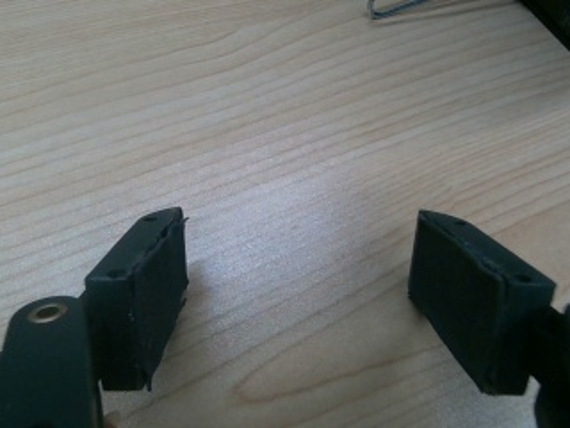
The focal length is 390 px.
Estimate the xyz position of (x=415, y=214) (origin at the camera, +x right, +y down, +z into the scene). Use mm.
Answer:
(40, 0, 120)

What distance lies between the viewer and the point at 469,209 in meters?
0.122

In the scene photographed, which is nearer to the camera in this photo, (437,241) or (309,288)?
(437,241)

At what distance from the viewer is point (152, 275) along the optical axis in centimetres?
7.1

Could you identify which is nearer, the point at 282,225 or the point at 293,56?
the point at 282,225

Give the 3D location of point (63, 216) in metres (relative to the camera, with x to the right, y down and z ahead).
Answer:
(-0.066, 0.001, 0.111)

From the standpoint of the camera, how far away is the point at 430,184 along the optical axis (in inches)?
4.94

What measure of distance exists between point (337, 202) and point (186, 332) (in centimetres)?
5.8

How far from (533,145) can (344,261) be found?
0.081 meters

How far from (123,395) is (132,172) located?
6.5cm

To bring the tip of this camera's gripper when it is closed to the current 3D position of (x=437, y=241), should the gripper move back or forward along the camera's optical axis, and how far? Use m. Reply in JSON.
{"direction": "back", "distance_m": 0.029}

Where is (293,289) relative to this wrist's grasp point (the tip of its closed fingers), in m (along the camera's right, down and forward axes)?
(-0.001, 0.014, -0.007)

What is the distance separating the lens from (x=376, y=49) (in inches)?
6.14

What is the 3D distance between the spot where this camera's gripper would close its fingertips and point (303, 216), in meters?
0.007

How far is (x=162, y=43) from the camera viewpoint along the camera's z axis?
15.1 cm

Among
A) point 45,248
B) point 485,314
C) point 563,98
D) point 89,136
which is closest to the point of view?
point 485,314

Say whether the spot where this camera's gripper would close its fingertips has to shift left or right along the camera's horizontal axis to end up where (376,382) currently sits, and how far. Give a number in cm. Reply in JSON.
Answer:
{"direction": "right", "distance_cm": 1.9}

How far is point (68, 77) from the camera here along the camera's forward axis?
13.9 cm

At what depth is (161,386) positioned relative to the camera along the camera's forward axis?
91mm

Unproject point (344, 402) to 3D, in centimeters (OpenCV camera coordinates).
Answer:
(1.4, 4.5, 9.4)

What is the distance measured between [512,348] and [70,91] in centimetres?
15.1

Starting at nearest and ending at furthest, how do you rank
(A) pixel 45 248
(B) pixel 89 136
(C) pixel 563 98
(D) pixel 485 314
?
(D) pixel 485 314
(A) pixel 45 248
(B) pixel 89 136
(C) pixel 563 98

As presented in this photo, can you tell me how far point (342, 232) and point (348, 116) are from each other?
0.045 meters

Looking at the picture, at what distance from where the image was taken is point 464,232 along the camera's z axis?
8.1cm

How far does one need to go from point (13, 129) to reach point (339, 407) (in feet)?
0.439

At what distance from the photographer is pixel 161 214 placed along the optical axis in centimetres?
8.5

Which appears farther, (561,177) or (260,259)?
(561,177)
